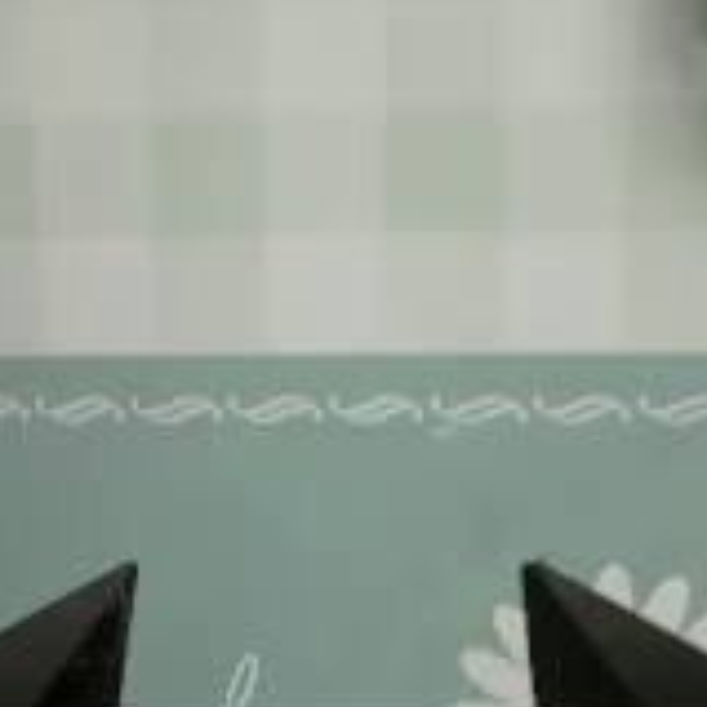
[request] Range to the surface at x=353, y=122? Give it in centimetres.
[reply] approx. 34.9 cm
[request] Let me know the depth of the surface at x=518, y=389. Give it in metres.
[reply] approx. 0.359 m
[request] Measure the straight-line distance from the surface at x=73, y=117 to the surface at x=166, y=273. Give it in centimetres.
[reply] approx. 6.2 cm
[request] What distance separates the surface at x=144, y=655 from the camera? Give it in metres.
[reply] approx. 0.376 m
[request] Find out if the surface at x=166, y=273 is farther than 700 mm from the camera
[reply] no
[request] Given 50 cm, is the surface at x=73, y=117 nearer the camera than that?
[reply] yes
